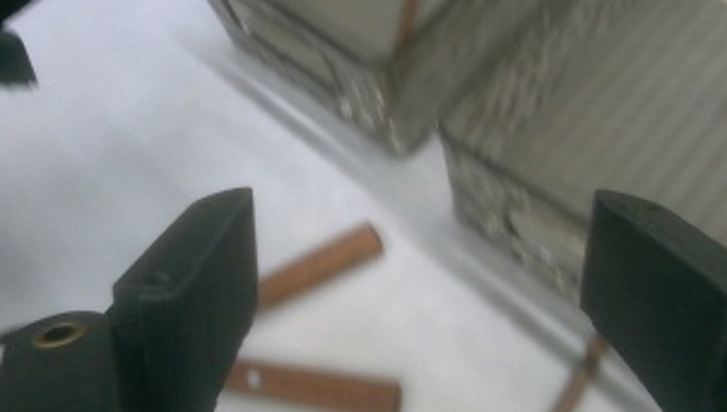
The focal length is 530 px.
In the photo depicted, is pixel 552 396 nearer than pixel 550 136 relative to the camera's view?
Yes

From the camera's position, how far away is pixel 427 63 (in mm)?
219

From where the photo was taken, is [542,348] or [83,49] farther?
[83,49]

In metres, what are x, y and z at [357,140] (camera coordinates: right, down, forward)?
(-0.003, -0.035, 0.279)

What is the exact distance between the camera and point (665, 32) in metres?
0.265

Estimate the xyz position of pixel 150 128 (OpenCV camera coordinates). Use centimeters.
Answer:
(-12.6, -4.6, 31.0)

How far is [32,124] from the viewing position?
331 millimetres

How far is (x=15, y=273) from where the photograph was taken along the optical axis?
28.7cm

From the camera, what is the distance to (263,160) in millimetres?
286

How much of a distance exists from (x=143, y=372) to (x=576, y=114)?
0.241 m

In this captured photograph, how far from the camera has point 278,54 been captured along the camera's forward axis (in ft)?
0.896

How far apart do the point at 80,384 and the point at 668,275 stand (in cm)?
7.8

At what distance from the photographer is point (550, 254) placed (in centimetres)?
19.6

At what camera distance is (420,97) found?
0.235 metres

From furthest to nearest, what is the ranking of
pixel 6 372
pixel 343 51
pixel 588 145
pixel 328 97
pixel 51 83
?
1. pixel 51 83
2. pixel 328 97
3. pixel 588 145
4. pixel 343 51
5. pixel 6 372

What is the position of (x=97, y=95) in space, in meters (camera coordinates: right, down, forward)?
(-0.168, -0.070, 0.330)

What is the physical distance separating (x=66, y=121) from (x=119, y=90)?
38 millimetres

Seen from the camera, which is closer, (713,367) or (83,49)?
(713,367)

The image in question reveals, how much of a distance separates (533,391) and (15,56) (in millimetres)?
244

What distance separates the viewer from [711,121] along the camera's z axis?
242 millimetres

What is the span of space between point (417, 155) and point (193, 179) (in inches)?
4.87

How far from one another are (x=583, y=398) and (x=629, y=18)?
0.196 m

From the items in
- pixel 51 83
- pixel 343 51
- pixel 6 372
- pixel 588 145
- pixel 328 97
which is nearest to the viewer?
pixel 6 372
